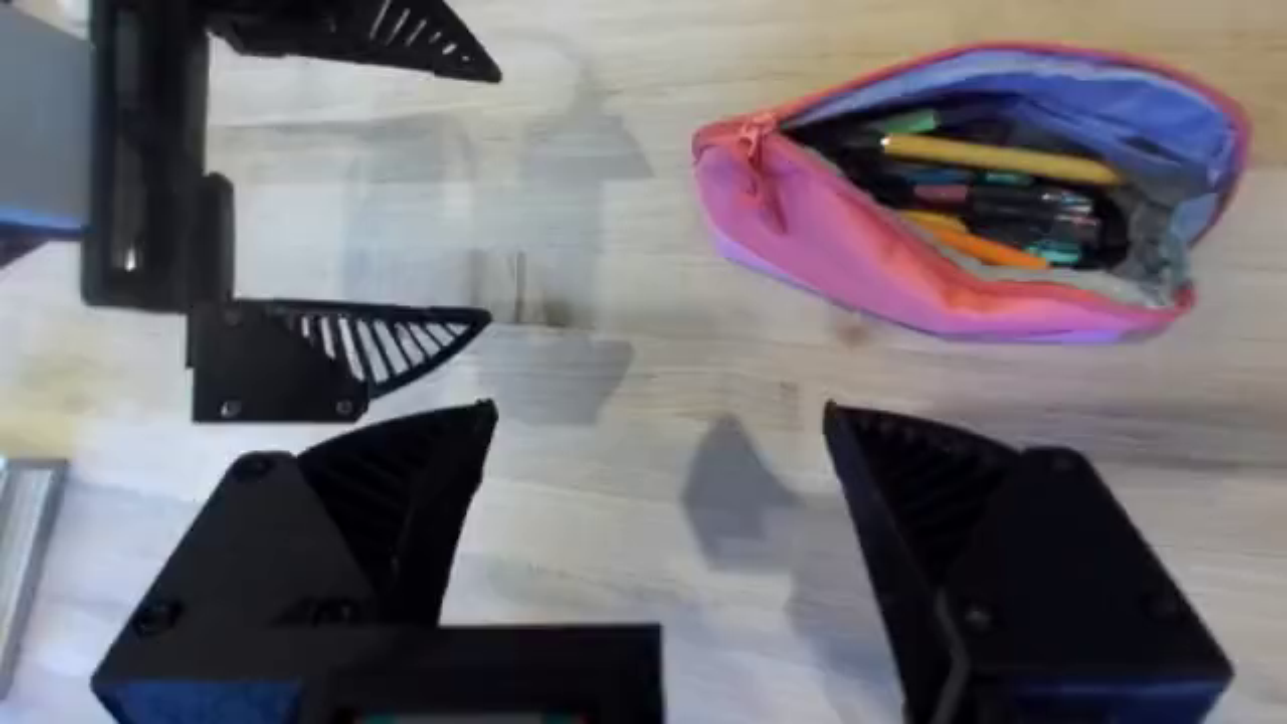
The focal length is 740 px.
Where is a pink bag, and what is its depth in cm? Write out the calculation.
Pixel: (883, 254)
Endpoints: (966, 338), (972, 45)
Size in the image = √((972 - 966)² + (338 - 45)²) = 293 px
Physical size ≈ 11.5 cm
Depth = focal length · physical size / size in the image = 740 · 11.5 / 293 = 29.0 cm
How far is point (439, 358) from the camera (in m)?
0.281
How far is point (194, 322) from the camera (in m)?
0.241
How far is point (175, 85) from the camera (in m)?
0.231
